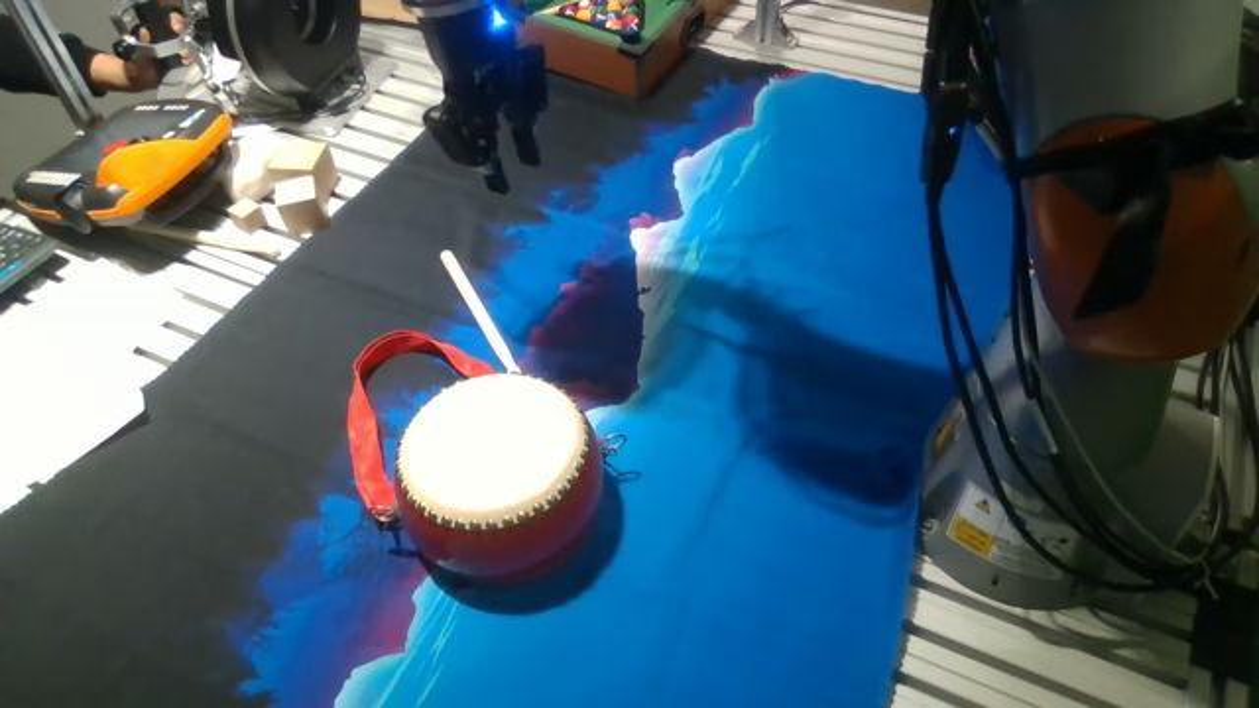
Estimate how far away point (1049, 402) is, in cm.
65.7
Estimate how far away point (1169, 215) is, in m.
0.461
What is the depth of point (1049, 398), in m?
0.658
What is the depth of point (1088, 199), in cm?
48.0
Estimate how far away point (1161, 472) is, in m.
0.651
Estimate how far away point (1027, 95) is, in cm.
49.2
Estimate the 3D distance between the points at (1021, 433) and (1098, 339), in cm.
17.6
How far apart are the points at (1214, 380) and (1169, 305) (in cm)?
5.8
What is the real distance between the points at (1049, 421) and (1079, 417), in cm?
1.9
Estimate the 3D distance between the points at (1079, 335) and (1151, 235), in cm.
7.1
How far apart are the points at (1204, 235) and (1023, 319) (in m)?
0.226
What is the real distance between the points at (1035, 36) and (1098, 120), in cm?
5.5
